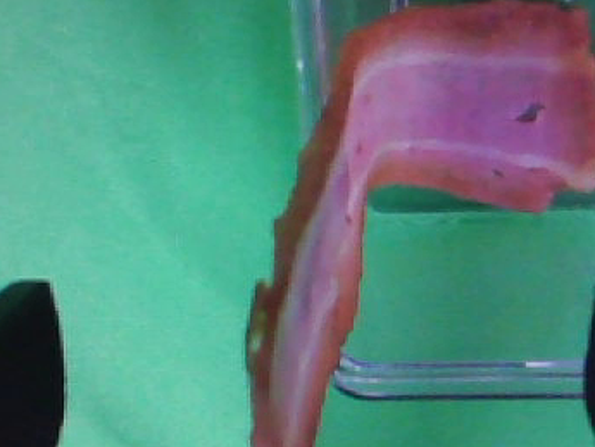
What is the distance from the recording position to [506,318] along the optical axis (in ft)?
0.713

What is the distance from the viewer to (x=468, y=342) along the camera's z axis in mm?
223

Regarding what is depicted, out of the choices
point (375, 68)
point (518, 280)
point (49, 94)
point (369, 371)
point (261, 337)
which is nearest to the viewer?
point (261, 337)

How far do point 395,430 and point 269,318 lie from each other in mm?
143

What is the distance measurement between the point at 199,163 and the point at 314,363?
0.285ft

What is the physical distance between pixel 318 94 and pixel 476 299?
0.227 feet

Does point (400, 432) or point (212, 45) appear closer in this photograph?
point (212, 45)

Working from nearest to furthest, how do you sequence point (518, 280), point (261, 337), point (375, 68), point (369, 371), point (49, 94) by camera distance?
point (261, 337) < point (375, 68) < point (49, 94) < point (518, 280) < point (369, 371)

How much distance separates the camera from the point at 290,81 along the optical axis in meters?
0.181

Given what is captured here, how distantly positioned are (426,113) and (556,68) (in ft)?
0.092

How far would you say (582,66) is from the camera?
0.172m

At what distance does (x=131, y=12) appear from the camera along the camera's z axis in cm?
17.4

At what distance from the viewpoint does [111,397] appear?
23.9 centimetres

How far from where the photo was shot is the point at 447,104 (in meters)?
0.177

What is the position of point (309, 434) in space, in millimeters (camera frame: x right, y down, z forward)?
(2, 28, 119)

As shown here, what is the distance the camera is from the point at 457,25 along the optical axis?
0.167 m

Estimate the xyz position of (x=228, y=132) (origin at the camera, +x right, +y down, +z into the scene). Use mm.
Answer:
(-15, -20, 189)

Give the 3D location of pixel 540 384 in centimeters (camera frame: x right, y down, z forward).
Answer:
(6.4, 4.2, 23.0)

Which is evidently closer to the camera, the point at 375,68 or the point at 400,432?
the point at 375,68

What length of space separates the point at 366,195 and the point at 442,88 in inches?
1.19

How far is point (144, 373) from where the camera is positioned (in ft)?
0.767

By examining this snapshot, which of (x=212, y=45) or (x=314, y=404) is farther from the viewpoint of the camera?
(x=212, y=45)

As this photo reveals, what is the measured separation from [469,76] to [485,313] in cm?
6.9
